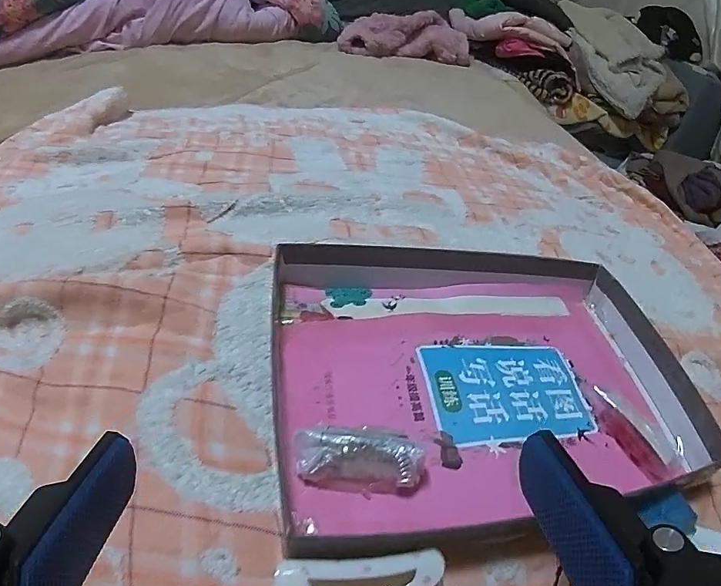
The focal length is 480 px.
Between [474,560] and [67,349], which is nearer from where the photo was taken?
[474,560]

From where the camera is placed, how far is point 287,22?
1291 mm

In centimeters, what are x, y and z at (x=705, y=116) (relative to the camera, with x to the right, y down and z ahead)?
(141.6, -71.9, 145.4)

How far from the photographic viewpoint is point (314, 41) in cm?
135.4

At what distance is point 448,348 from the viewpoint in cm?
33.5

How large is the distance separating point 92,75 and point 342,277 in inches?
36.18

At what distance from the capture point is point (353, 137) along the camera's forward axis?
658mm

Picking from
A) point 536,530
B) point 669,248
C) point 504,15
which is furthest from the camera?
point 504,15

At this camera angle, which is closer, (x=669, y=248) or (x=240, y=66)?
(x=669, y=248)

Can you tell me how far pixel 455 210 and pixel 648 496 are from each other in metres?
0.376

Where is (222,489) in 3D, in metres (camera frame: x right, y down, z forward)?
(-0.072, 0.104, 0.228)

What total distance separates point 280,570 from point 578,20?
2.078 m

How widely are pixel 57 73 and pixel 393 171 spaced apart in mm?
926

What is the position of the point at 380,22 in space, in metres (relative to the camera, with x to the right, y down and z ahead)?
(0.080, -0.872, 1.360)

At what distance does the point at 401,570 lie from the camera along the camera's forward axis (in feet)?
0.607

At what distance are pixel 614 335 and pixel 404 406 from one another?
22.7 cm

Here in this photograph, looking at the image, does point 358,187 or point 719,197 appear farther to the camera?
point 719,197

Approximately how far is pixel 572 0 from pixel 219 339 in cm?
238.1

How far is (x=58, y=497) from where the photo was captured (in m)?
0.073

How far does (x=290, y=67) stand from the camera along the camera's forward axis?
1.025 meters

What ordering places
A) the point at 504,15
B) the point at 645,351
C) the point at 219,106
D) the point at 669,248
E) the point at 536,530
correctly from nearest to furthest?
the point at 536,530
the point at 645,351
the point at 669,248
the point at 219,106
the point at 504,15

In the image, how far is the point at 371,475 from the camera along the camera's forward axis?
237mm

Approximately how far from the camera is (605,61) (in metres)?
1.444
